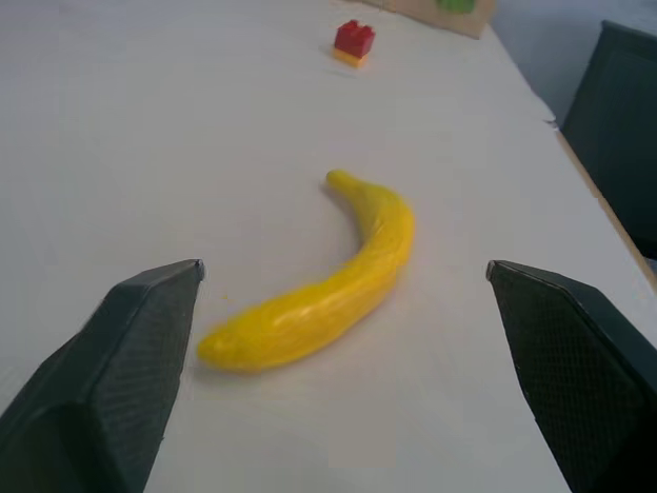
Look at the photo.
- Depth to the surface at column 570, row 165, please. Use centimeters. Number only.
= 39.0
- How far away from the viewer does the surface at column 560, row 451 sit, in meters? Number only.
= 0.072
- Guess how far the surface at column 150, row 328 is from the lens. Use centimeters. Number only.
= 7.0
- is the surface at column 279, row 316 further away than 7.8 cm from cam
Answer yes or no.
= yes
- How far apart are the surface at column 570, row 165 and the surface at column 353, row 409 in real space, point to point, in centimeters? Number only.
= 34.0
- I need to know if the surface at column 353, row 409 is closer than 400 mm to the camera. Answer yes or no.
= yes
